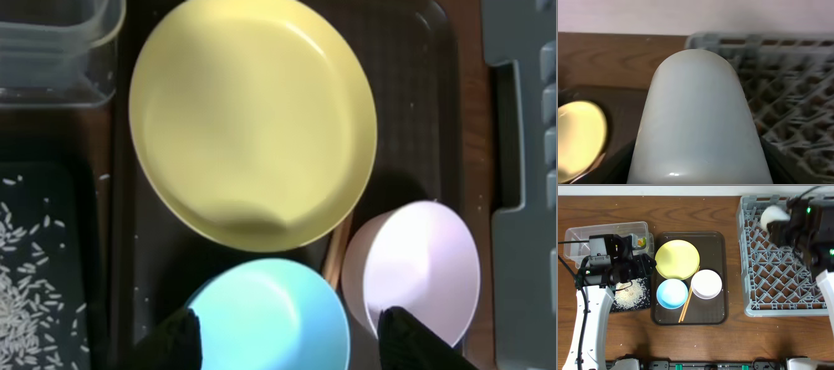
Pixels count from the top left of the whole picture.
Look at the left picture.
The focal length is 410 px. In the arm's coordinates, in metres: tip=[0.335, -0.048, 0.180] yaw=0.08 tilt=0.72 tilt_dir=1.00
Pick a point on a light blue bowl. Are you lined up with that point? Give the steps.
Light blue bowl: at (273, 333)
Going straight down, the gripper lands at: (149, 261)
Offset right in the image ~ 0.089 m
Offset up in the image ~ -0.055 m
Image right, in the arm's axes = (cos(yaw), sin(yaw)) = (cos(0.08), sin(0.08)) = (0.997, 0.080)
Image up, in the arm's axes = (-sin(yaw), cos(yaw)) = (-0.080, 0.997)
Move = offset right * image right + offset up * image up = 0.089 * (0.997, 0.080) + (-0.055) * (-0.080, 0.997) = (0.093, -0.048) m
Goal = tip + move = (0.335, -0.048) + (0.093, -0.048) = (0.428, -0.096) m
Distance to move = sqrt(0.093**2 + (-0.048)**2) = 0.105 m
Lined up (within 0.02 m)? 0.105 >= 0.02, so no
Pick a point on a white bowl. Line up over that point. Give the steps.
White bowl: at (414, 266)
Going straight down, the gripper lands at: (149, 261)
Offset right in the image ~ 0.226 m
Offset up in the image ~ -0.012 m
Image right, in the arm's axes = (cos(yaw), sin(yaw)) = (cos(0.08), sin(0.08)) = (0.997, 0.080)
Image up, in the arm's axes = (-sin(yaw), cos(yaw)) = (-0.080, 0.997)
Move = offset right * image right + offset up * image up = 0.226 * (0.997, 0.080) + (-0.012) * (-0.080, 0.997) = (0.226, 0.006) m
Goal = tip + move = (0.335, -0.048) + (0.226, 0.006) = (0.561, -0.042) m
Distance to move = sqrt(0.226**2 + 0.006**2) = 0.226 m
Already lined up (within 0.02 m)? 0.226 >= 0.02, so no
